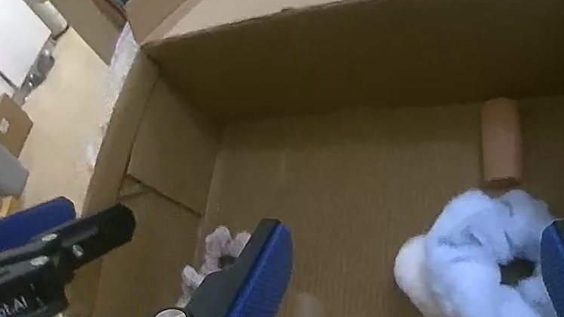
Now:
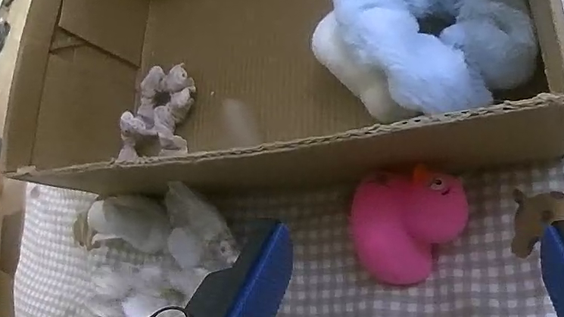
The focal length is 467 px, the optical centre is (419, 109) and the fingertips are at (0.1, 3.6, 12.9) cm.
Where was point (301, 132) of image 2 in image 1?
out of view
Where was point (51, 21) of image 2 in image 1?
[120, 168]
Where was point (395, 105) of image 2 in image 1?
out of view
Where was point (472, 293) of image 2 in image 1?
out of view
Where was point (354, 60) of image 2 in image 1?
[439, 306]
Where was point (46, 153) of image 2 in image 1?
[106, 306]
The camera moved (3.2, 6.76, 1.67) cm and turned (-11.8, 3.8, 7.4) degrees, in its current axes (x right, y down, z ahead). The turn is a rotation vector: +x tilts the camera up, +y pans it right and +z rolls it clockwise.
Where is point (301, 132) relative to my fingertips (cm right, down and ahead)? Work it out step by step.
Match in image 1: out of view, so can't triangulate
Depth by eye ≈ 24.1 cm
Right of the camera = (x − centre x) × depth / focal length = (301 − 419) × 24.1 / 467 = -6.1 cm
Down from the camera = (y − centre y) × depth / focal length = (132 − 109) × 24.1 / 467 = 1.2 cm
From the fingertips = (right, down, depth) − fingertips = (-6.1, 1.2, 24.1) − (0.1, 3.6, 12.9) = (-6.2, -2.4, 11.2) cm
Is that point where the fingertips would close? no
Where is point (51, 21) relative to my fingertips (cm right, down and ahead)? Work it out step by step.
Match in image 1: (120, 168)
Lens distortion: too large to triangulate
Depth by eye ≈ 22.2 cm
Right of the camera ≈ -23.2 cm
Down from the camera ≈ -5.6 cm
From the fingertips = (right, down, depth) − fingertips = (-23.2, -5.6, 22.2) − (0.1, 3.6, 12.9) = (-23.3, -9.2, 9.3) cm
Is that point where the fingertips would close? no
